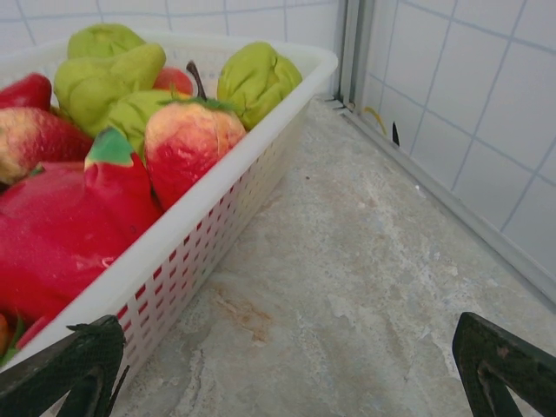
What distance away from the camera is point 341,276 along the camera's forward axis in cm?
23.4

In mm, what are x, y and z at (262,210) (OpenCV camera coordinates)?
(-16, 1, 288)

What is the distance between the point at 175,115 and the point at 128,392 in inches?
5.73

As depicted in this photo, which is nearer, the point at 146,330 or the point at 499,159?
the point at 146,330

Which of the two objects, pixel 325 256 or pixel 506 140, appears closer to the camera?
pixel 325 256

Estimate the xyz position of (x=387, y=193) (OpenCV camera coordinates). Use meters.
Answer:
(0.094, -0.014, 0.303)

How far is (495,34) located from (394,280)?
0.231 metres

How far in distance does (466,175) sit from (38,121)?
370 mm

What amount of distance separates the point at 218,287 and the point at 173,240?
0.387ft

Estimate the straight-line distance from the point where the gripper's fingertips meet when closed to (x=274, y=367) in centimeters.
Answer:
10.6

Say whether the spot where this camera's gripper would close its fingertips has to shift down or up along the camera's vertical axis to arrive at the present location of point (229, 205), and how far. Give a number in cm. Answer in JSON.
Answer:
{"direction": "up", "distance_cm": 3.7}

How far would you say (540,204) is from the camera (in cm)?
28.2

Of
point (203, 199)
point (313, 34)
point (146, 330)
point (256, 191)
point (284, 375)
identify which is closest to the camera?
point (203, 199)

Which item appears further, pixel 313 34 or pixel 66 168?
pixel 313 34

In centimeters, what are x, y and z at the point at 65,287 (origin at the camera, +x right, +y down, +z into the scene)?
(-8.6, 3.2, 13.4)

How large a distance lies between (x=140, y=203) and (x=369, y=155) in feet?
0.828

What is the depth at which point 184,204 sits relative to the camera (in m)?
0.131

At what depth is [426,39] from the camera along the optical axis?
361 mm

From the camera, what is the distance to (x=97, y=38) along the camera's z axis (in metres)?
0.294

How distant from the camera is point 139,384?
0.181 m

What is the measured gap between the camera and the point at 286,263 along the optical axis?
0.244m

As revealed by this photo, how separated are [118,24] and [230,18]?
0.158m

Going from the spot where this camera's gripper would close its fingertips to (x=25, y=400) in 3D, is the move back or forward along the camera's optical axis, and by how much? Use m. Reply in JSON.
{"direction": "back", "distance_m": 0.033}

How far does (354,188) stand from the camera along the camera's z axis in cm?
30.9

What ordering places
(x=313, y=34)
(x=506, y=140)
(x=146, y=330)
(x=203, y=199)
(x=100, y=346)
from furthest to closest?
(x=313, y=34)
(x=506, y=140)
(x=146, y=330)
(x=203, y=199)
(x=100, y=346)

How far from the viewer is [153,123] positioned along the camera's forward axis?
0.166m

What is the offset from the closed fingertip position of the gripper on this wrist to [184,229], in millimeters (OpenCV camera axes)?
(-37, -27, 28)
